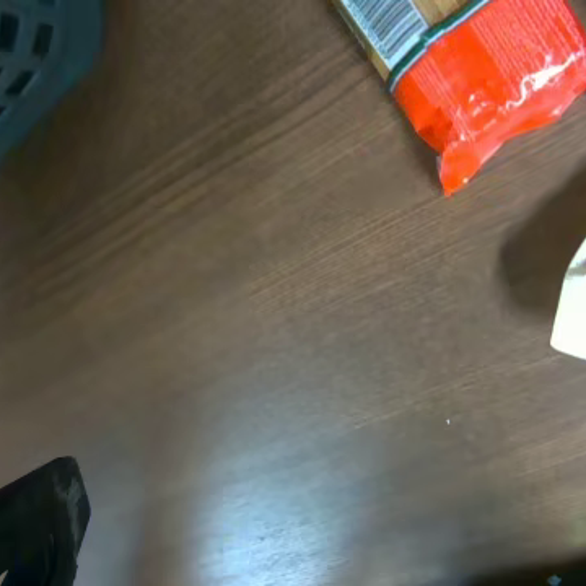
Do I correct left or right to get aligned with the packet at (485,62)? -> Right
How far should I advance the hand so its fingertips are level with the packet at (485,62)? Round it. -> Approx. 7 inches
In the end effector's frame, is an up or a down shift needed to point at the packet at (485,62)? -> Up
